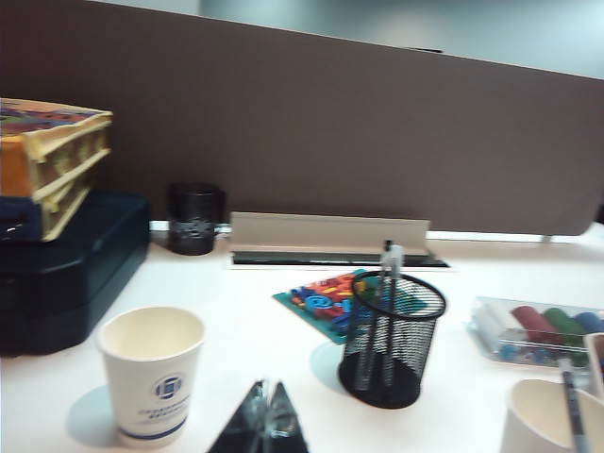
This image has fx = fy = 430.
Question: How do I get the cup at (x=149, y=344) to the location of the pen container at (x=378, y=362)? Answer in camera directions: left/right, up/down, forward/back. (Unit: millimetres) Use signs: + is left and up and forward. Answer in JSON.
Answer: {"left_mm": -191, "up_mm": -29, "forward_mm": 45}

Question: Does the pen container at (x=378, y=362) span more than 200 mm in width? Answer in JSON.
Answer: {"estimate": false}

